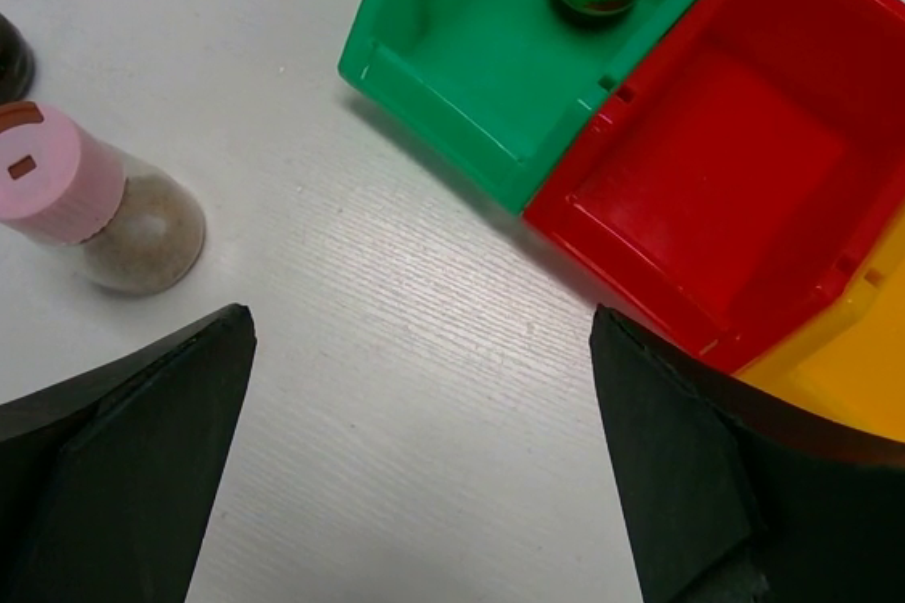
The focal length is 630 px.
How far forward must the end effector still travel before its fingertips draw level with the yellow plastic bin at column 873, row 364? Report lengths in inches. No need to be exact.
I'd say 3 inches.
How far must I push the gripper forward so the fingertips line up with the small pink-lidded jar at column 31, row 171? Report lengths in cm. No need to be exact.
8 centimeters in the pointing direction.
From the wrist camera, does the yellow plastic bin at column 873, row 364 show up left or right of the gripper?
Looks like right.
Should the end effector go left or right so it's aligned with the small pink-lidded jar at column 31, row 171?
The answer is left.
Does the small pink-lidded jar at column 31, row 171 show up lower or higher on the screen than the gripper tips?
In the picture, the small pink-lidded jar at column 31, row 171 appears higher than the gripper tips.
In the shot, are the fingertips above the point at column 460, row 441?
Yes.
